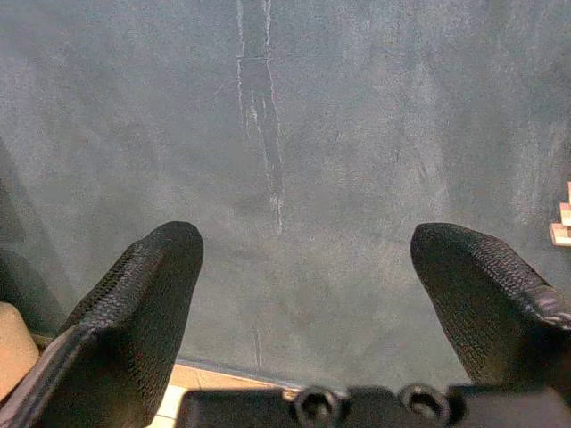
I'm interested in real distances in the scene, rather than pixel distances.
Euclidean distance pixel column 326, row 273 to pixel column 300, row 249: 0.062 metres
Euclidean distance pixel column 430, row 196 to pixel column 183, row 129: 0.367 metres
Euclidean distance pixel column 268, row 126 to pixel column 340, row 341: 0.422 metres
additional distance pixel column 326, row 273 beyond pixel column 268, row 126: 0.100 metres
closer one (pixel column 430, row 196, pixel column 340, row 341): pixel column 430, row 196
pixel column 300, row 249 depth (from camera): 0.590 metres
